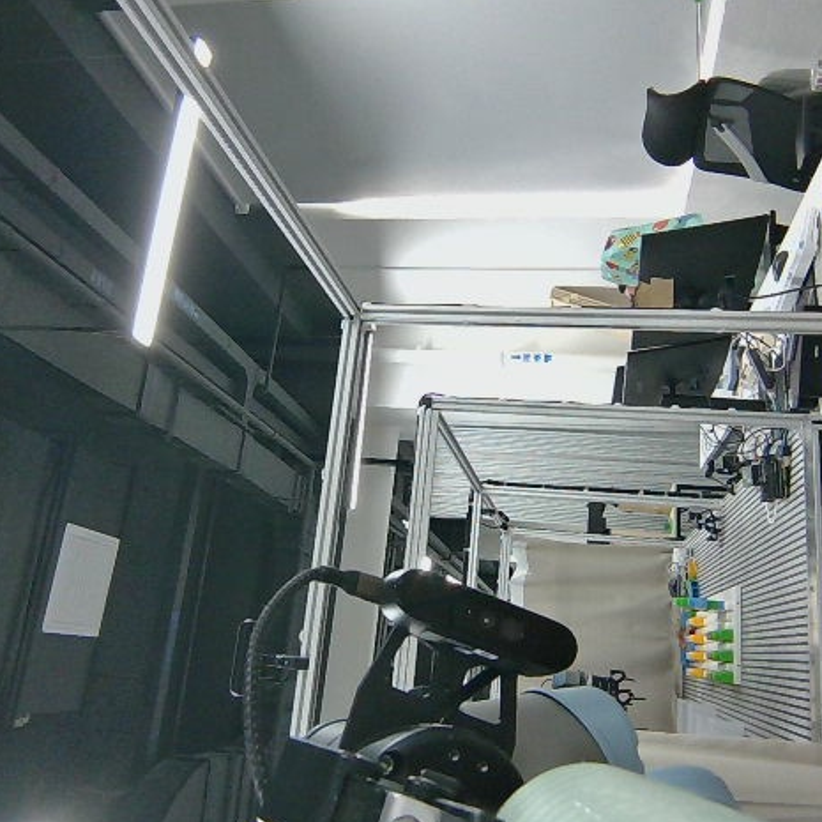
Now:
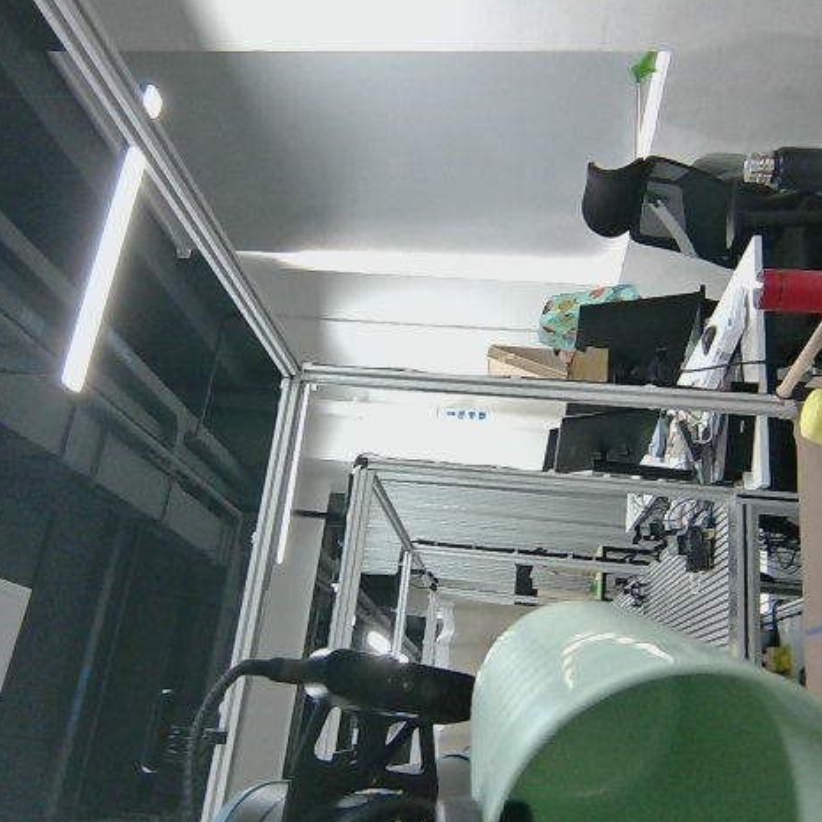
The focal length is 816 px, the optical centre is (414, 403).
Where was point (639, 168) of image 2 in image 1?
[701, 91]
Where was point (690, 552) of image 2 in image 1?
[764, 481]
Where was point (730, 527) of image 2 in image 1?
[806, 454]
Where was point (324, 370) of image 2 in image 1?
[383, 309]
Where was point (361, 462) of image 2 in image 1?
[425, 402]
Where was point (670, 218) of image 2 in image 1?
[736, 142]
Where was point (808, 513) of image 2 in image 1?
out of view
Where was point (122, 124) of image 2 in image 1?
[173, 66]
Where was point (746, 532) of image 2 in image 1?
out of view
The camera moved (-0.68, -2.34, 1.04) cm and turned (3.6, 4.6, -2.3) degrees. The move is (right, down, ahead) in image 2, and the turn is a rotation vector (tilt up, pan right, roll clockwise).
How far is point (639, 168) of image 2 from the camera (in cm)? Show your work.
Match in image 1: (701, 91)
Lens distortion: small
Corrected for the turn = (701, 91) rotated by (-3.6, -4.6, 2.3) degrees = (635, 165)
Disparity in x = 635 - 639 = -4 px, too small to triangulate
Estimated depth ~ 298.0 cm
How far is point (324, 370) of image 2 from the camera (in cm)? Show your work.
Match in image 1: (383, 309)
Lens distortion: small
Corrected for the turn = (383, 309) rotated by (-3.6, -4.6, 2.3) degrees = (320, 358)
Disparity in y = 358 - 370 = -12 px
Pixels from centre = 358 - 403 = -45 px
Depth = (focal length * move down - pixels from centre * move ahead) / disparity = (816 * (-2.34) - (-45) * 1.04) / (-12) = (-1909.44 - (-46.8)) / (-12) = -1862.64 / (-12) = 155.2 cm
